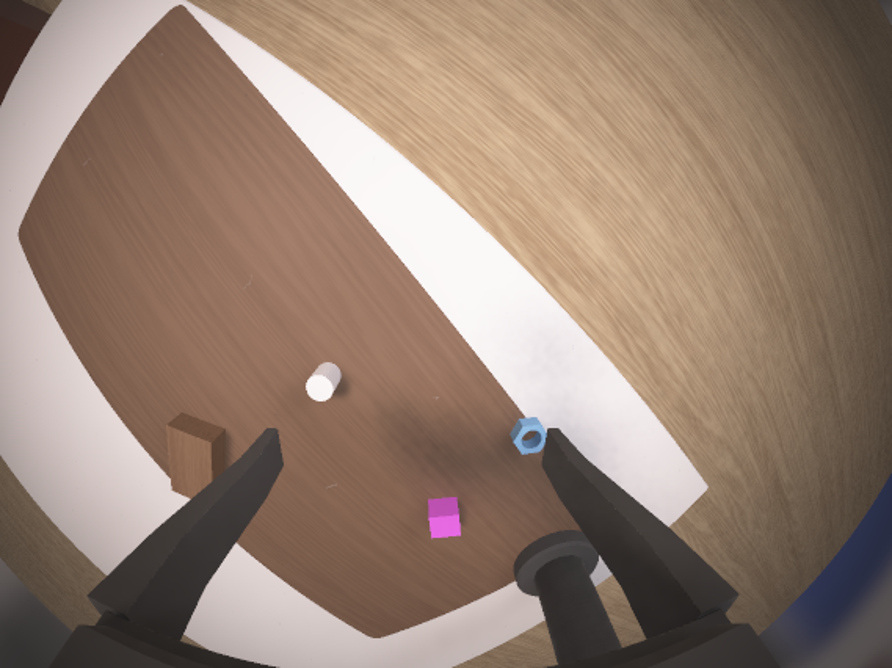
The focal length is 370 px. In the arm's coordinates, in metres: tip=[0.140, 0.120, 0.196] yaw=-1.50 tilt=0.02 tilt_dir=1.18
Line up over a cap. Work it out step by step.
Cap: pixel (323, 381)
Spot straight below the gripper: (415, 351)
Offset right in the image ≈ -0.062 m
Offset up in the image ≈ -0.015 m
Image right, in the arm's axes = (cos(yaw), sin(yaw)) = (cos(-1.50), sin(-1.50)) = (0.071, -0.997)
Image up, in the arm's axes = (-sin(yaw), cos(yaw)) = (0.997, 0.071)
Move = offset right * image right + offset up * image up = -0.062 * (0.071, -0.997) + (-0.015) * (0.997, 0.071) = (-0.019, 0.061) m
Goal = tip + move = (0.140, 0.120) + (-0.019, 0.061) = (0.121, 0.181) m
Length of the move = sqrt((-0.019)^2 + 0.061^2) = 0.064 m
Lined up already (within 0.02 m)? 0.064 >= 0.02, so no
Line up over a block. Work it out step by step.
Block: pixel (444, 518)
Spot straight below the gripper: (415, 351)
Offset right in the image ≈ 0.024 m
Offset up in the image ≈ -0.137 m
Image right, in the arm's axes = (cos(yaw), sin(yaw)) = (cos(-1.50), sin(-1.50)) = (0.071, -0.997)
Image up, in the arm's axes = (-sin(yaw), cos(yaw)) = (0.997, 0.071)
Move = offset right * image right + offset up * image up = 0.024 * (0.071, -0.997) + (-0.137) * (0.997, 0.071) = (-0.135, -0.034) m
Goal = tip + move = (0.140, 0.120) + (-0.135, -0.034) = (0.005, 0.086) m
Length of the move = sqrt((-0.135)^2 + (-0.034)^2) = 0.139 m
Lined up already (within 0.02 m)? 0.139 >= 0.02, so no
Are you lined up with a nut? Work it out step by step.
Nut: pixel (530, 442)
Spot straight below the gripper: (415, 351)
Offset right in the image ≈ 0.094 m
Offset up in the image ≈ -0.077 m
Image right, in the arm's axes = (cos(yaw), sin(yaw)) = (cos(-1.50), sin(-1.50)) = (0.071, -0.997)
Image up, in the arm's axes = (-sin(yaw), cos(yaw)) = (0.997, 0.071)
Move = offset right * image right + offset up * image up = 0.094 * (0.071, -0.997) + (-0.077) * (0.997, 0.071) = (-0.070, -0.099) m
Goal = tip + move = (0.140, 0.120) + (-0.070, -0.099) = (0.070, 0.021) m
Length of the move = sqrt((-0.070)^2 + (-0.099)^2) = 0.121 m
Lined up (within 0.02 m)? 0.121 >= 0.02, so no
